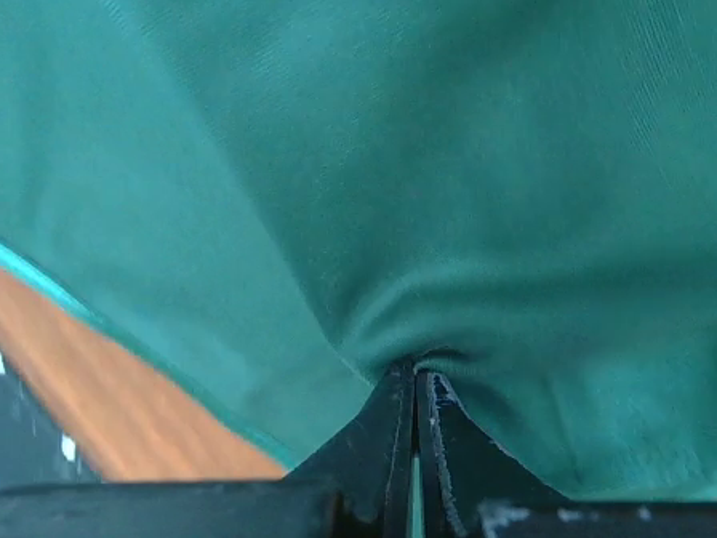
### How far ahead of your fingertips is the napkin at column 458, row 117, counting only the way the gripper faces (inches)? Roughly is fine. Just the number.
1

### Is the gripper lined up with the napkin at column 458, row 117 to within 0.9 in? True or false?
false

